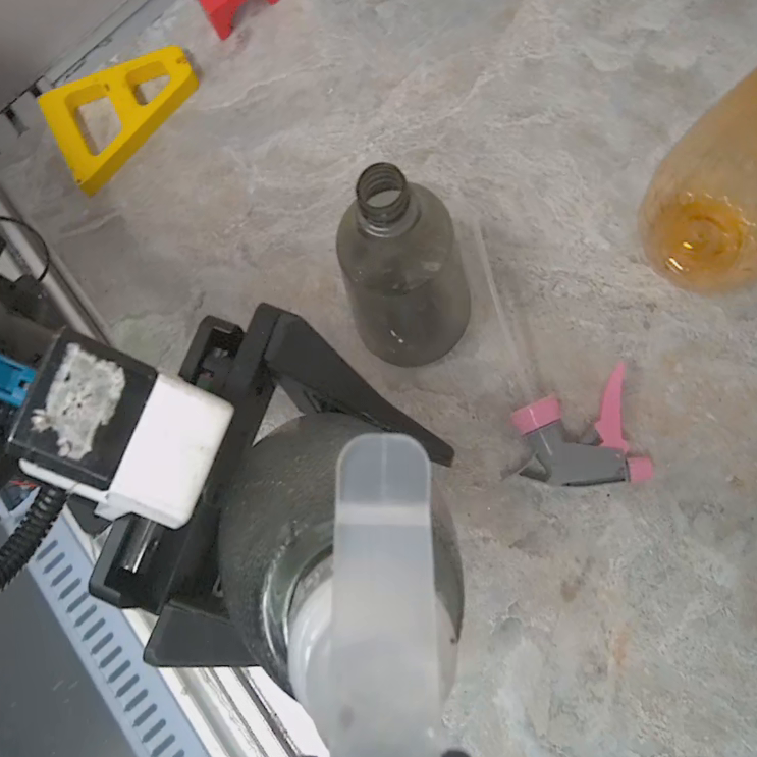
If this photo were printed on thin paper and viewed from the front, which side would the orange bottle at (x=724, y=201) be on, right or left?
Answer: right
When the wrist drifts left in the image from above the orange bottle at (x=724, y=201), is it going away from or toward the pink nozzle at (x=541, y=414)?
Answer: toward
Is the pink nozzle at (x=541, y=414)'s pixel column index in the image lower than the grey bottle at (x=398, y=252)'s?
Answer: no
